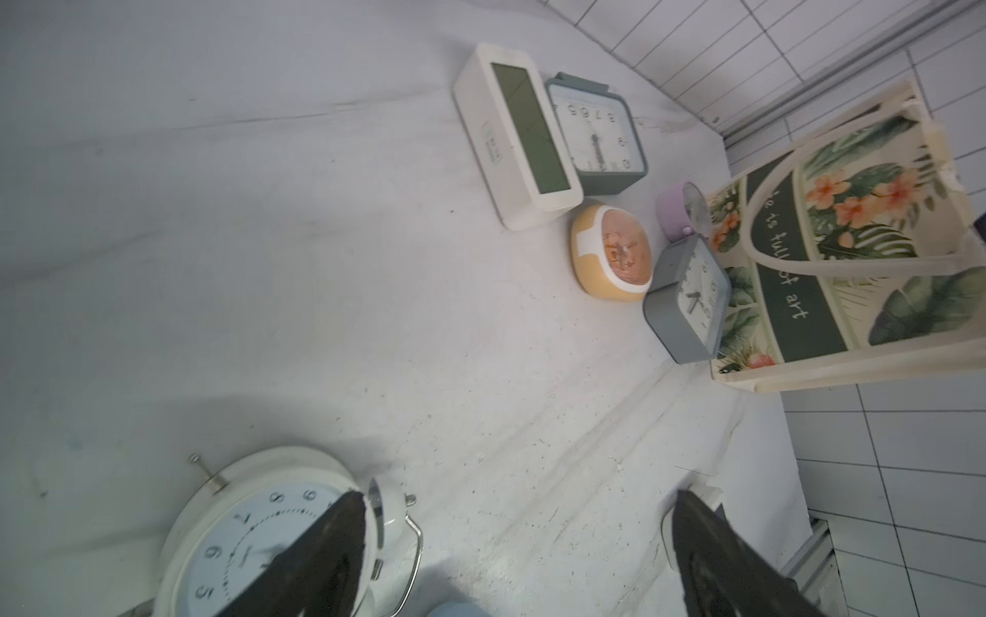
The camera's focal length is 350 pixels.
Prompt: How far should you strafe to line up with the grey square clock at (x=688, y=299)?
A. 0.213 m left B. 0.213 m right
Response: B. 0.213 m right

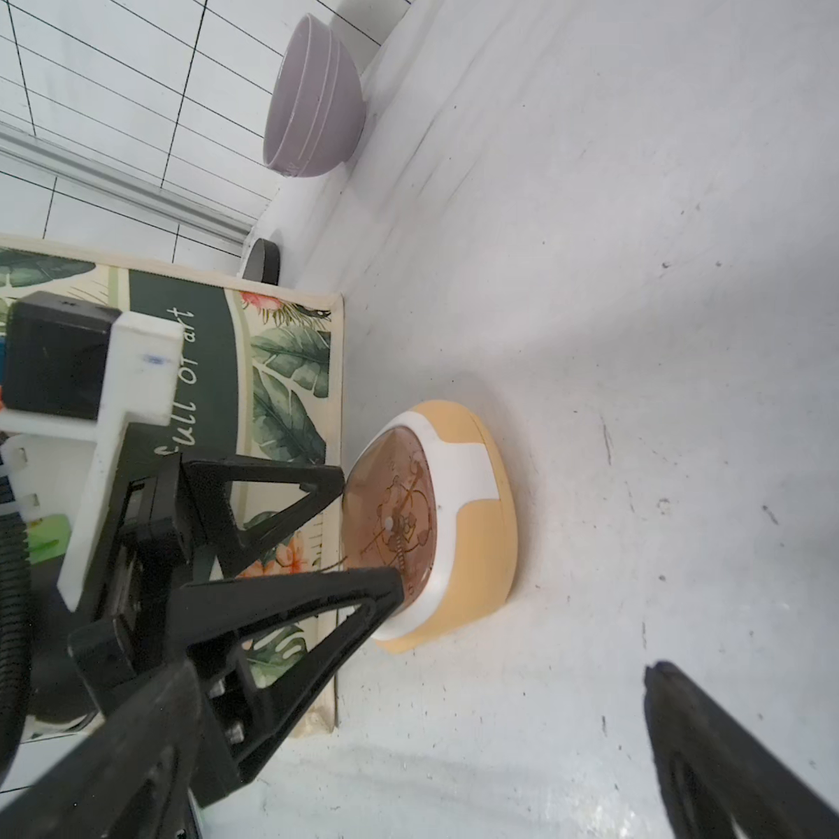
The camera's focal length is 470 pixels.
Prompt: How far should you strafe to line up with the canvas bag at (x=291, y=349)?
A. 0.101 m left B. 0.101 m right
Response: A. 0.101 m left

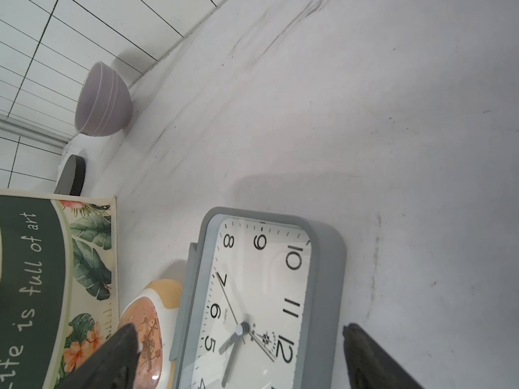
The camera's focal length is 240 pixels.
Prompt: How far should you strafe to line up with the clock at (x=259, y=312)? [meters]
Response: 0.011 m right

